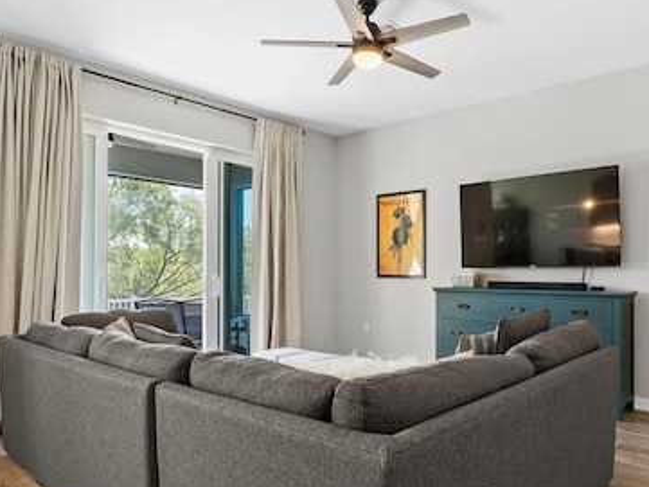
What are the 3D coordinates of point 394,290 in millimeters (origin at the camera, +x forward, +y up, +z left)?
(5498, -502, -764)

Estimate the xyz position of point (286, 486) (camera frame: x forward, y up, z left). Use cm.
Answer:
(131, -61, 9)

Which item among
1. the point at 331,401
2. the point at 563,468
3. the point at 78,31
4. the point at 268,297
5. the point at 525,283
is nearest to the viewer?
the point at 331,401

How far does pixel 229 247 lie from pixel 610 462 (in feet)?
12.5

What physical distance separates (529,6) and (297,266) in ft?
10.9

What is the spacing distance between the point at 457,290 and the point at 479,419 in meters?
3.12

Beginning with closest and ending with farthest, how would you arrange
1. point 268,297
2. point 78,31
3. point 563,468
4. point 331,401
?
point 331,401
point 563,468
point 78,31
point 268,297

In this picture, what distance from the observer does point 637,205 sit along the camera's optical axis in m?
3.85

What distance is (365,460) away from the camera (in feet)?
3.72

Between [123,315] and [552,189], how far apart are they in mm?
3347

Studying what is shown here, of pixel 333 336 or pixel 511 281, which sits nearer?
pixel 511 281

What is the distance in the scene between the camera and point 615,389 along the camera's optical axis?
2.43 metres

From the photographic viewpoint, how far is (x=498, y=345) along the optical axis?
7.10 feet

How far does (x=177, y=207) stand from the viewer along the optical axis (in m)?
4.90

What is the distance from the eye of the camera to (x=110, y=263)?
4.34 m

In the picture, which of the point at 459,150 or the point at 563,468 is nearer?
the point at 563,468

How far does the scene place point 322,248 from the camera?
19.6 feet

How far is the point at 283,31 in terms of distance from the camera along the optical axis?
348 centimetres

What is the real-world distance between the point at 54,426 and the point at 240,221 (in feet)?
10.3

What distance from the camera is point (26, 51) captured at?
374 centimetres

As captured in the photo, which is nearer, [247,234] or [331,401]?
[331,401]

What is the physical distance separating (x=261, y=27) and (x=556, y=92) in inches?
99.3

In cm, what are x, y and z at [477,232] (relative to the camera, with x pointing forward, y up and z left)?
(467, 10, -141)
